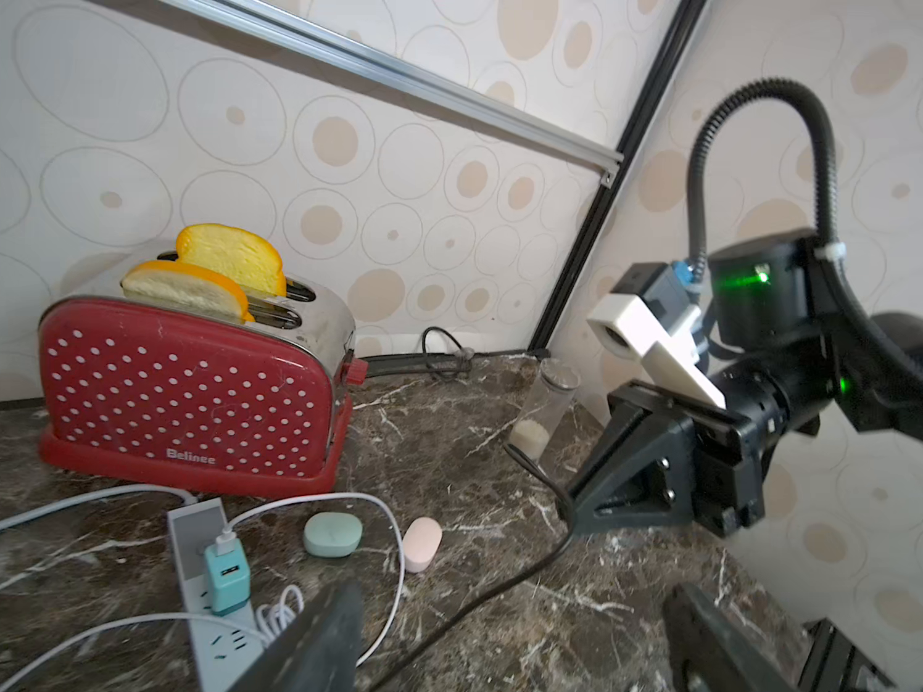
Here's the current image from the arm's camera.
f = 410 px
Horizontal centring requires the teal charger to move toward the right.
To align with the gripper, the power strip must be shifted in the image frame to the right.
